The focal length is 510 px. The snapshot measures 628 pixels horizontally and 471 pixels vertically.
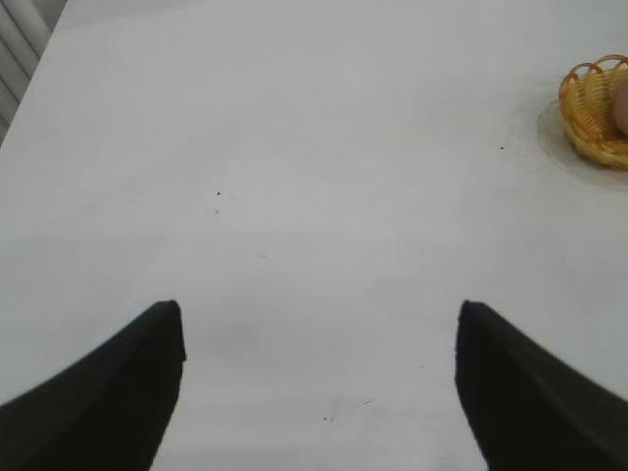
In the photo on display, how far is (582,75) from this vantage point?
51.2 cm

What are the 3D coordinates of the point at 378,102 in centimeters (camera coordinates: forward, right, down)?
(49.8, 6.3, -13.1)

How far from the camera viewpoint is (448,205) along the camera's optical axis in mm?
426

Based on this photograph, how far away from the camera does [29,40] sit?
0.64 meters

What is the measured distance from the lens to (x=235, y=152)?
0.47m

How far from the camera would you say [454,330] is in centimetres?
36.5

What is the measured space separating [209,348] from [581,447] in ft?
1.04

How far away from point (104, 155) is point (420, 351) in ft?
1.06

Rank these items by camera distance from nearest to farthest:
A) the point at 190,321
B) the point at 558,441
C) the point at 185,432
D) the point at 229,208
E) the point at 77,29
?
the point at 558,441 < the point at 185,432 < the point at 190,321 < the point at 229,208 < the point at 77,29

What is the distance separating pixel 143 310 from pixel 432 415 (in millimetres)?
216

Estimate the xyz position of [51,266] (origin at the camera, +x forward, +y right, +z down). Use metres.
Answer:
(0.402, -0.204, 0.024)

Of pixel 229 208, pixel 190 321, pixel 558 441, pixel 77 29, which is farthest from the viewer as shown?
pixel 77 29

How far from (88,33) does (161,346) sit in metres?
0.57

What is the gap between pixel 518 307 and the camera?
1.223 ft

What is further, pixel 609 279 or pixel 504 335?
pixel 609 279

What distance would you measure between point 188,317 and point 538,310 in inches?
10.01

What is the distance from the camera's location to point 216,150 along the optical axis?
467 mm

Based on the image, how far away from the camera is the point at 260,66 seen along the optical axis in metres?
0.53

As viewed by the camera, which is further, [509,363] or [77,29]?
[77,29]

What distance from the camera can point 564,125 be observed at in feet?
1.57

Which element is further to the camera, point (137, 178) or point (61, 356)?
point (137, 178)

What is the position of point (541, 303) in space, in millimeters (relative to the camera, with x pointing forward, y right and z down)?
(374, 166, 50)

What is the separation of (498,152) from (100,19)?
46.4 centimetres
